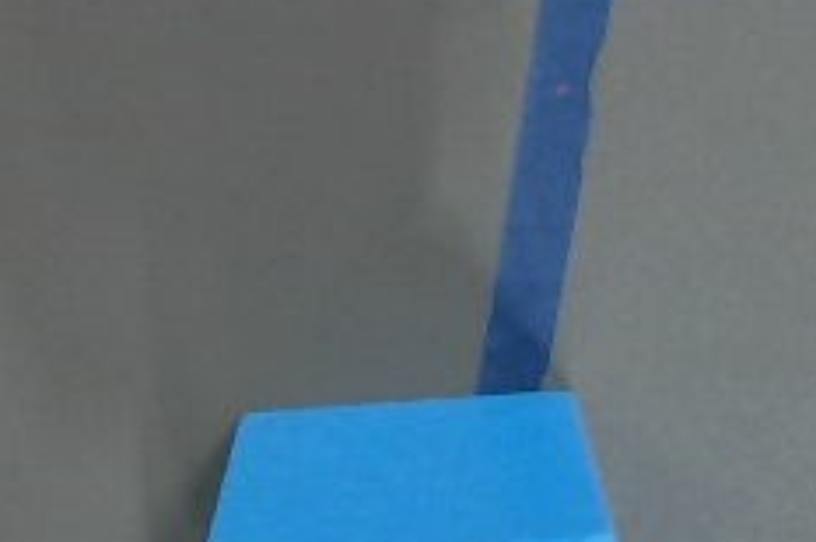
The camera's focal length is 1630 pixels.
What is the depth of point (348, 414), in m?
0.223
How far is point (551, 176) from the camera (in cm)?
23.1
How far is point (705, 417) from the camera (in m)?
0.237
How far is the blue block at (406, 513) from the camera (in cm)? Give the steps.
True size ≈ 4.6 cm
Edge pixels: (216, 520), (608, 507)
Apparent size = √((608 - 216)² + (520 - 507)²) = 392 px
Distance from the camera = focal length · true size / apparent size = 1630 · 4.6 / 392 = 19.1 cm
